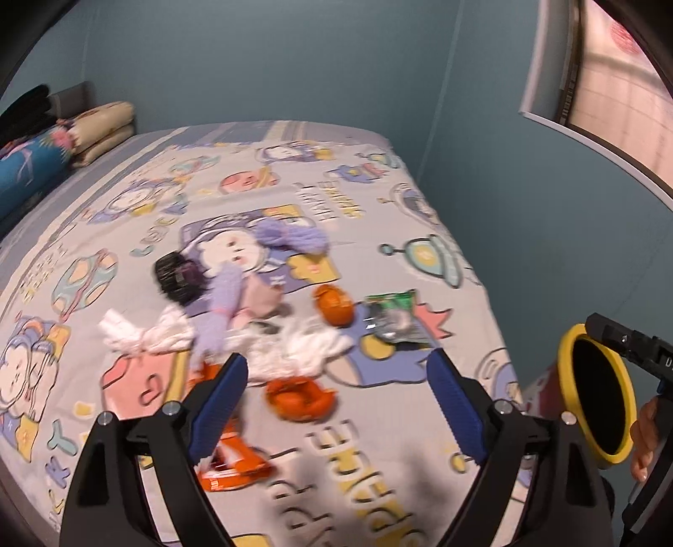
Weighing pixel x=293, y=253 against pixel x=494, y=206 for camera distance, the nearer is pixel x=293, y=253.
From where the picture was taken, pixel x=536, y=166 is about 58.9 cm away.
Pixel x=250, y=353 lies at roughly 25.2 cm from the camera.
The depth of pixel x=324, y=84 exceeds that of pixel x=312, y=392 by 94.8 cm.
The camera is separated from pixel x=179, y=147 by 86.6 cm.
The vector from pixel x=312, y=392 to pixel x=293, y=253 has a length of 25.5 cm.
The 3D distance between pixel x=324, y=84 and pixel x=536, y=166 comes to 123.2 cm.
